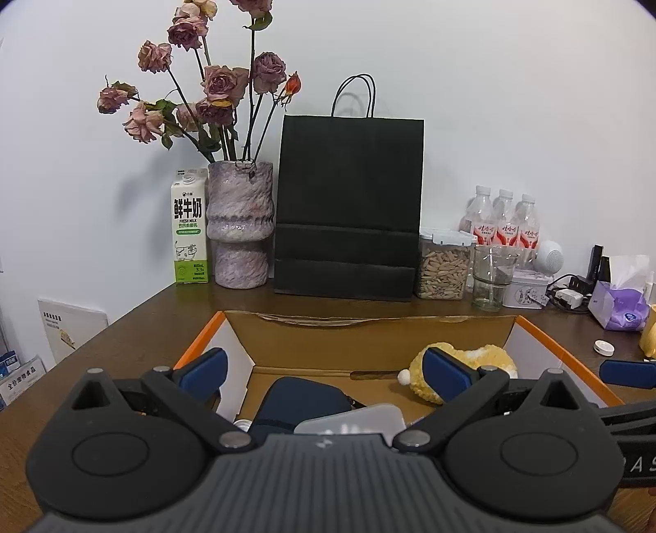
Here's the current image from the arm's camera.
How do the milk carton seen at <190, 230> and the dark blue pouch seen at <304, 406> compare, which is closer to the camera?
dark blue pouch
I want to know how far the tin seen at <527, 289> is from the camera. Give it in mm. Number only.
519
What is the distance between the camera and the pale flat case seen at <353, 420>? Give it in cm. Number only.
15.0
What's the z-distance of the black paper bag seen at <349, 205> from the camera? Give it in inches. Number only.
20.9
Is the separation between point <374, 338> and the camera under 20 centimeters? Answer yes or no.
no
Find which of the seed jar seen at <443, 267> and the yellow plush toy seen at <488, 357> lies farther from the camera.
seed jar
